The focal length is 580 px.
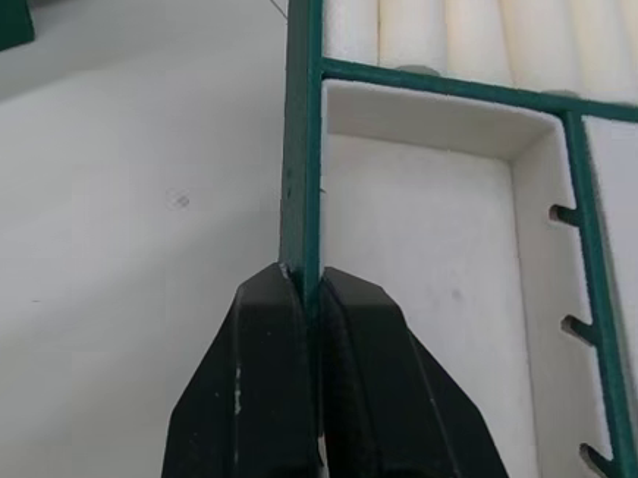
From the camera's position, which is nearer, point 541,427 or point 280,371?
point 280,371

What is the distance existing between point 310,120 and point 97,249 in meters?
0.12

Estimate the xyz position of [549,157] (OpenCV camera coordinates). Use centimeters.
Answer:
(4.8, -1.7, 12.7)

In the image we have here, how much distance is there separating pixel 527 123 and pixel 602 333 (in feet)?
0.15

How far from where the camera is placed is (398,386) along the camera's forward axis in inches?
2.64

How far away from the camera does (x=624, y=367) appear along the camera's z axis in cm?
10.7

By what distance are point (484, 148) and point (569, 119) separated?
0.70 inches

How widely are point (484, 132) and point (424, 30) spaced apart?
0.03 m

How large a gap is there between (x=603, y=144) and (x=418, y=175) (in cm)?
3.8

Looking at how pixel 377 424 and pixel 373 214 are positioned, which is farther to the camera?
pixel 373 214

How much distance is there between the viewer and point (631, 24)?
14.4 cm

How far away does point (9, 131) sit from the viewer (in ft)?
0.69

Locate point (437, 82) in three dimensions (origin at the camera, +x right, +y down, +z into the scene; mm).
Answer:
(24, -32, 119)

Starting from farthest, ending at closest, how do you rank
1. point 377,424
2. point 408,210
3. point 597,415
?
point 408,210
point 597,415
point 377,424

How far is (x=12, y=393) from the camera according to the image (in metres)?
0.17

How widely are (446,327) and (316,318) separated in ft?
0.14

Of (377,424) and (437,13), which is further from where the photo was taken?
(437,13)

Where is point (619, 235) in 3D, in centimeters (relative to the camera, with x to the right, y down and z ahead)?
(5.9, -0.1, 11.9)

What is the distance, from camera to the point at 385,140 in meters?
0.13

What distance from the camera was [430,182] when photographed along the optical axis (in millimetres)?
130

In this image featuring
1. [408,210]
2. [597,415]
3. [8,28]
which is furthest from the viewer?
[8,28]

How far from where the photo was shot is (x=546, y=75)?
130 millimetres

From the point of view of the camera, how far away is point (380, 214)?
0.12m
